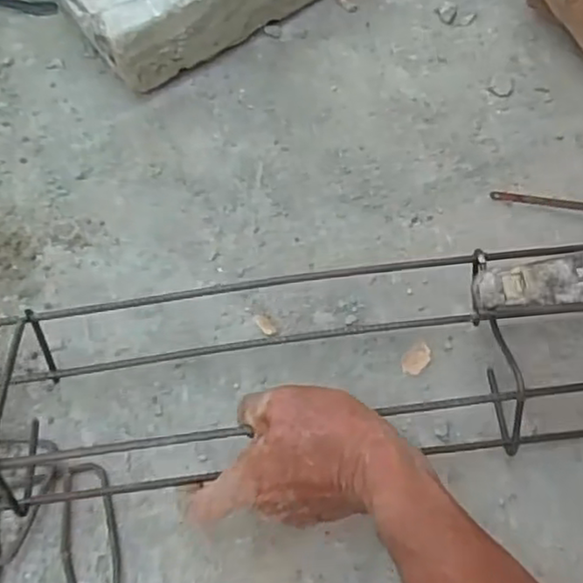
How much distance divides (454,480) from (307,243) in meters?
0.20

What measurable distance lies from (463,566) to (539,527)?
6.66 inches

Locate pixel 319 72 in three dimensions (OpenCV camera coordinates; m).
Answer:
(0.025, -0.192, 0.582)

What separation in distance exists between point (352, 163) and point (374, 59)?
111mm

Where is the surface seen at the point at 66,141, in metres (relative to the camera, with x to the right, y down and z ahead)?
(-0.185, -0.127, 0.586)

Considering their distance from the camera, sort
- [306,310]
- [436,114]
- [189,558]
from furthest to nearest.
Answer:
[436,114]
[306,310]
[189,558]

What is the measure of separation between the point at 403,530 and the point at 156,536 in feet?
0.67

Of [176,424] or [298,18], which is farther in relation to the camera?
[298,18]

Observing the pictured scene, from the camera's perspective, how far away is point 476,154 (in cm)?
54.6

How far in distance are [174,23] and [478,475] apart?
16.09 inches

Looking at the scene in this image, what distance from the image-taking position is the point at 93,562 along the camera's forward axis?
0.47 meters

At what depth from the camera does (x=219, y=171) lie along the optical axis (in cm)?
56.0

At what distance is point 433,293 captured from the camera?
50.6cm

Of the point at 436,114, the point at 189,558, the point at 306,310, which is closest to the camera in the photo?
the point at 189,558

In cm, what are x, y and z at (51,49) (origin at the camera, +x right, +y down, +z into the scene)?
(-21.2, -21.8, 62.3)

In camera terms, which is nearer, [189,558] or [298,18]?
[189,558]

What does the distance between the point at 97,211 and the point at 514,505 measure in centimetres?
38.2

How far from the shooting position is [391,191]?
0.54 metres

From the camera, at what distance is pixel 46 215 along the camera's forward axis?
22.24 inches

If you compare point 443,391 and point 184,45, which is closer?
point 443,391

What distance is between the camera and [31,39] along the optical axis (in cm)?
63.2

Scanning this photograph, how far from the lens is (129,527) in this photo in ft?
1.55

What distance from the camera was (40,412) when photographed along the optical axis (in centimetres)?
50.9
